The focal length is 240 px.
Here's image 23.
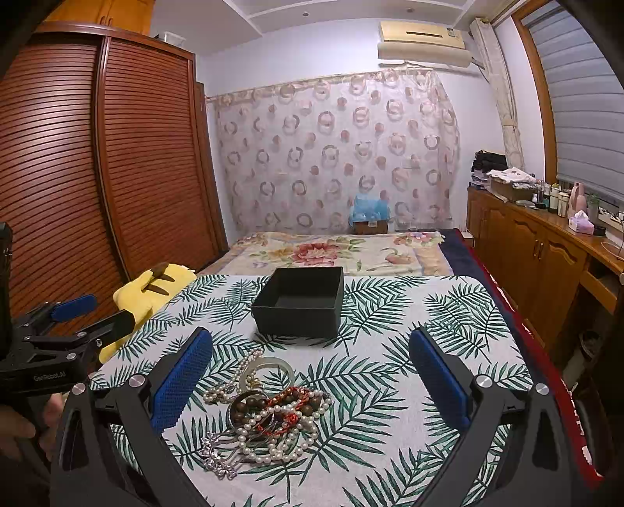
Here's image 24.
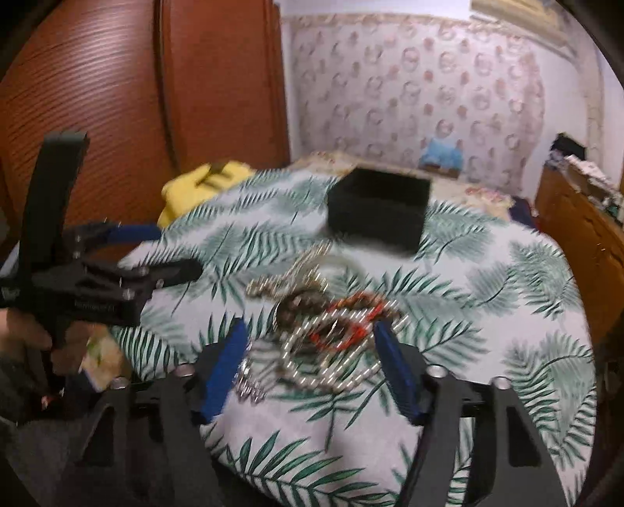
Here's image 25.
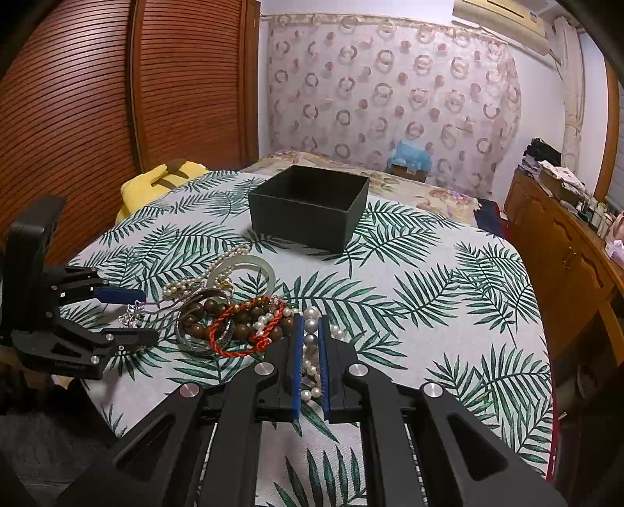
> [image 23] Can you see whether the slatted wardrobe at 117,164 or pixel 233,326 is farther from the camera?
the slatted wardrobe at 117,164
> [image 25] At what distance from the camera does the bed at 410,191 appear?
approx. 1.17 m
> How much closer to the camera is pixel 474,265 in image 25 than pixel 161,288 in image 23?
0.46 m
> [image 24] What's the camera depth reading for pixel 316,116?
approx. 2.03 m
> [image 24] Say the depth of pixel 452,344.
approx. 0.18 m
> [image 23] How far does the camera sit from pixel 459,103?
approx. 1.52 m
